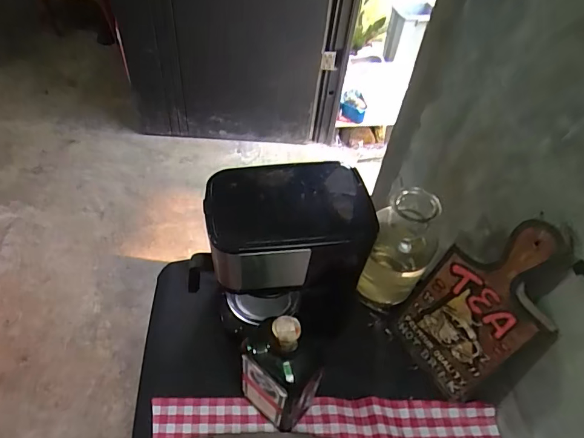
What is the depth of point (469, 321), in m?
0.529
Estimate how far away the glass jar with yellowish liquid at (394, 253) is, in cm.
64.8
